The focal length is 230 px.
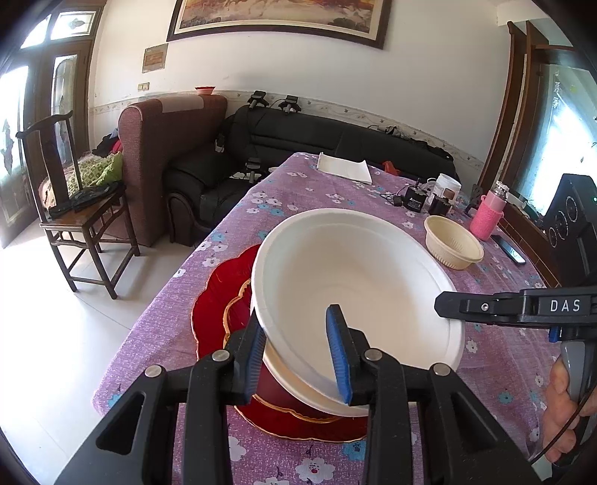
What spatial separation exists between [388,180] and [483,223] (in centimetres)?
35.5

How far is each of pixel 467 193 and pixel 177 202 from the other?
93.91 inches

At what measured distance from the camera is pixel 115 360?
0.139m

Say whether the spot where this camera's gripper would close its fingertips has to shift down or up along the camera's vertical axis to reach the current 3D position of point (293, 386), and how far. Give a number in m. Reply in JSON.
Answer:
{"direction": "down", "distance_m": 0.031}

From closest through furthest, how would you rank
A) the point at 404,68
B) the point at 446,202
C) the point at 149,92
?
1. the point at 446,202
2. the point at 404,68
3. the point at 149,92

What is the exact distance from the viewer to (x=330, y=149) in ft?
4.940

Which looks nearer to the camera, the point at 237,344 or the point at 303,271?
the point at 237,344

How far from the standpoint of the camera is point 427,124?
145.9 cm

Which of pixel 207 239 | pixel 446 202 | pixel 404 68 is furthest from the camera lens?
pixel 404 68

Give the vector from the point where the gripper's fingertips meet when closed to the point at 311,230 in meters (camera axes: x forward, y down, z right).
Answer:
(0.042, -0.050, 0.011)

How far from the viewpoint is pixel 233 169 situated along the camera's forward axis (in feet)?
4.708

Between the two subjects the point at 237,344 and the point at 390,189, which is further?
the point at 390,189

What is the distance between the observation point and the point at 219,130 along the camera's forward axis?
1555 millimetres

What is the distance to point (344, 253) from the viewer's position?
187 millimetres

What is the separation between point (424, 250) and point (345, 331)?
12.5 cm

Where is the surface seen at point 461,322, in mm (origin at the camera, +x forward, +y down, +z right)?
(127, 51, 118)

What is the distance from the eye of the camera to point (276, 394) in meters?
0.138

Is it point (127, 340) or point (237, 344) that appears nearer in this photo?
point (237, 344)

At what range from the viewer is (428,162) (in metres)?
1.450

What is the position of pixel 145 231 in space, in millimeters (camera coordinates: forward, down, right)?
(1205, -123, -949)

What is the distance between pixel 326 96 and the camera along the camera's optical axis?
1488 mm

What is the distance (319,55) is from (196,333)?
6.420ft

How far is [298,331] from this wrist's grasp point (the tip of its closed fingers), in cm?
1.9

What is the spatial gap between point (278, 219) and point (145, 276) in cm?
116.3

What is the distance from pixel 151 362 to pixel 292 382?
5.17 inches

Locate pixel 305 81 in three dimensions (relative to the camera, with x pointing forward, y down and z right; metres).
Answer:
(1.436, -1.326, 0.066)

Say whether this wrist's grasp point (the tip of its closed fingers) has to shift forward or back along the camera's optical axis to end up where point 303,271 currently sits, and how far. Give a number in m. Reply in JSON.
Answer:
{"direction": "forward", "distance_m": 0.037}
